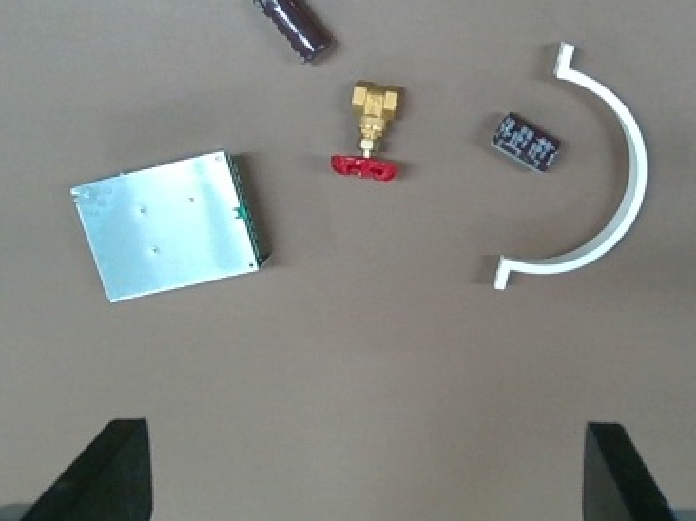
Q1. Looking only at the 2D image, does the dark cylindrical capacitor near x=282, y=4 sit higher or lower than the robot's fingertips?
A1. higher

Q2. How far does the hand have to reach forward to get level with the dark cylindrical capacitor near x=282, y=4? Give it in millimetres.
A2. 406

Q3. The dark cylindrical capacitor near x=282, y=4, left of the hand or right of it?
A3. left

